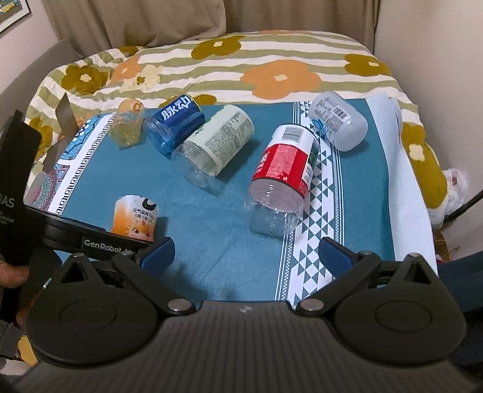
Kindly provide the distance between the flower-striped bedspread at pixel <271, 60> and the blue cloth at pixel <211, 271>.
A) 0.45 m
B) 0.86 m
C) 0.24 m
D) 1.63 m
B
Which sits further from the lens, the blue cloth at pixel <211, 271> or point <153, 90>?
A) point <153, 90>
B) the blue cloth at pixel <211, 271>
A
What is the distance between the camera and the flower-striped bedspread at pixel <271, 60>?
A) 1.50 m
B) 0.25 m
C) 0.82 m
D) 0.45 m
C
